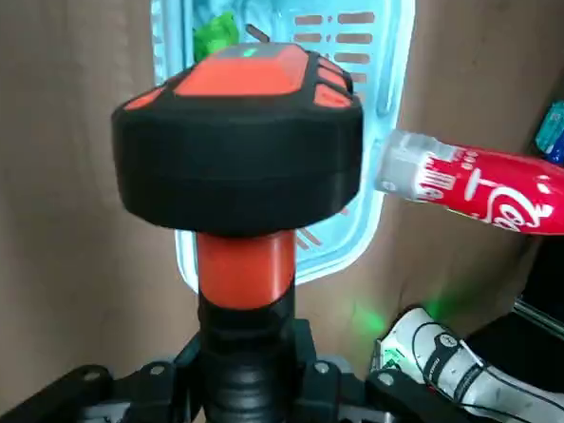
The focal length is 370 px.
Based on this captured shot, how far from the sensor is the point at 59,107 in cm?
37.6

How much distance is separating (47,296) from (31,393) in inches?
5.78

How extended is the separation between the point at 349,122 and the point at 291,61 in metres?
0.05

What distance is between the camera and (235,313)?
0.347 feet

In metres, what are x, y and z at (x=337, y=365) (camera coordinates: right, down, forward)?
(0.017, 0.047, 0.112)

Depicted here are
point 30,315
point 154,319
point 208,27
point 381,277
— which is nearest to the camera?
point 208,27

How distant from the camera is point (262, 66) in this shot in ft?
0.36

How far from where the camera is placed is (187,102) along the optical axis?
84 mm

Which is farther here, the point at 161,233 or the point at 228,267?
the point at 161,233

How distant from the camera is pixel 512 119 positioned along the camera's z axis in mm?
858

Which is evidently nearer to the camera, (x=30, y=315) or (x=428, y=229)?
(x=30, y=315)

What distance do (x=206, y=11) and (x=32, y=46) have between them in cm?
17.9

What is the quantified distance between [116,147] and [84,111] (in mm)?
359

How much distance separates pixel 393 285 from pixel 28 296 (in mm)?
704

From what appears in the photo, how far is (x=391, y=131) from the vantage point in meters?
0.40

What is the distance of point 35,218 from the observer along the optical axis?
1.312 feet

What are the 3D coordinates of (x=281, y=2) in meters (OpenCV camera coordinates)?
(-0.001, -0.249, 0.440)

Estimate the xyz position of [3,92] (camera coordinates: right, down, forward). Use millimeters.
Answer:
(-266, -113, 346)

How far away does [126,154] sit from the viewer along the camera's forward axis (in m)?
0.09

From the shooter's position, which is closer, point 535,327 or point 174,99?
point 174,99

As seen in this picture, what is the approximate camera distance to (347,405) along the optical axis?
0.320ft

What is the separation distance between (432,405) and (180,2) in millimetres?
256

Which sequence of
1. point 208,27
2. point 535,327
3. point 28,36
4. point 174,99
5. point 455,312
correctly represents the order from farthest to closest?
point 535,327 > point 455,312 > point 208,27 > point 28,36 > point 174,99
